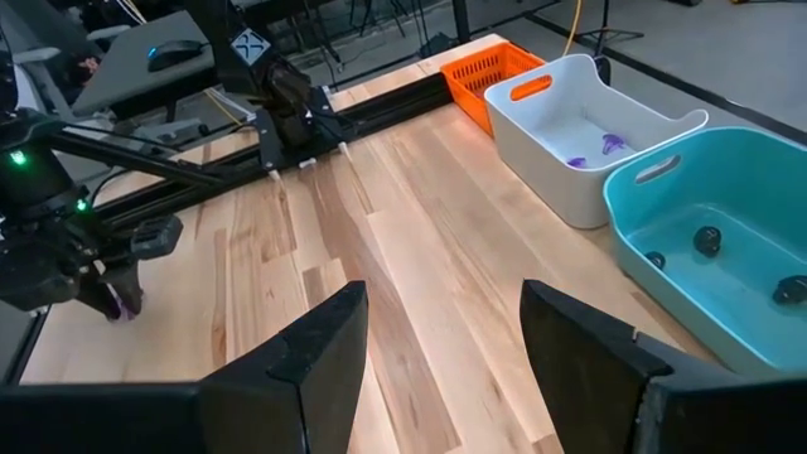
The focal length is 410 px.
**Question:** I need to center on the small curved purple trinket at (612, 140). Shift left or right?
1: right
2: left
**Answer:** 1

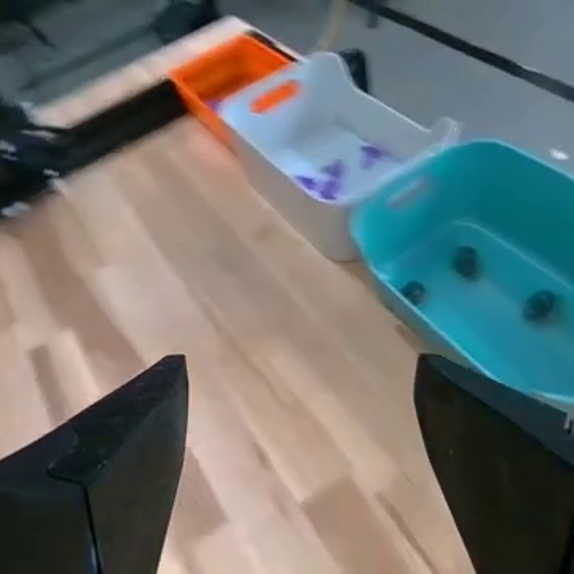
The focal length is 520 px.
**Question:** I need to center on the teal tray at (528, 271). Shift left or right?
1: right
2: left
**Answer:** 1

